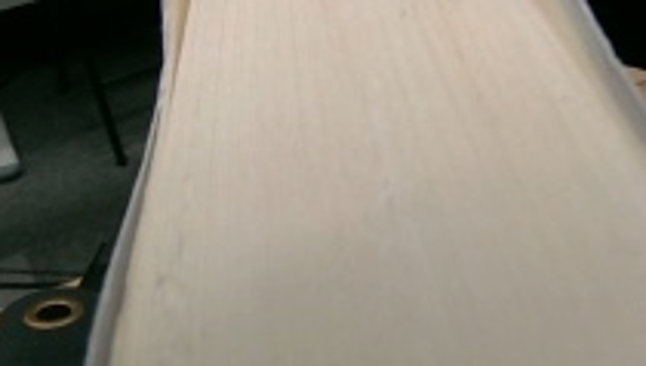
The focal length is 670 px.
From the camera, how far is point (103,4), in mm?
About 1386 millimetres.
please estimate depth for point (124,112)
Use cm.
About 170.0 centimetres.
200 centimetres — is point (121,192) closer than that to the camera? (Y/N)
Y.
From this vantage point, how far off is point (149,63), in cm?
About 181.4 centimetres.
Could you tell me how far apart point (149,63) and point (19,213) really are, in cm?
About 59.0 centimetres.
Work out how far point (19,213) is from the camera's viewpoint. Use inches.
About 55.6 inches.
